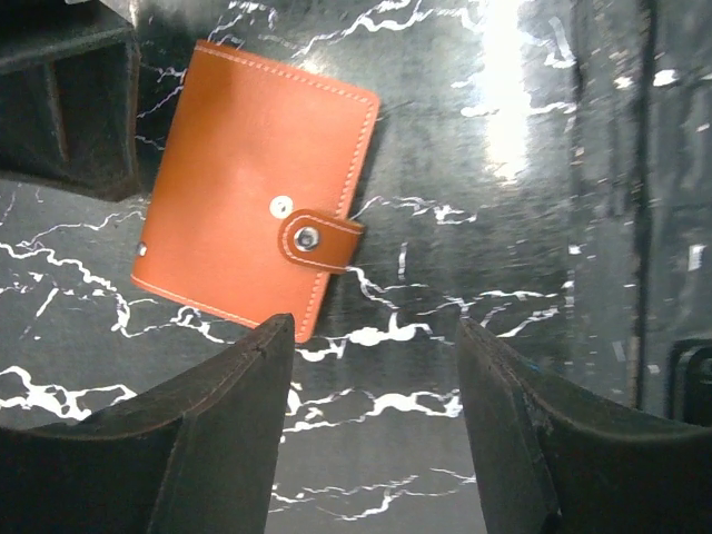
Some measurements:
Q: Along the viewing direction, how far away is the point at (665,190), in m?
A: 0.200 m
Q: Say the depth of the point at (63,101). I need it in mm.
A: 156 mm
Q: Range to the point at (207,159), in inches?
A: 7.8 in
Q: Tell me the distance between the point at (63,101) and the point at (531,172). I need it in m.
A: 0.172 m
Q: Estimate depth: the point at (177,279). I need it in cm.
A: 20.4 cm
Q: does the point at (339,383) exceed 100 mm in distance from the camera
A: yes
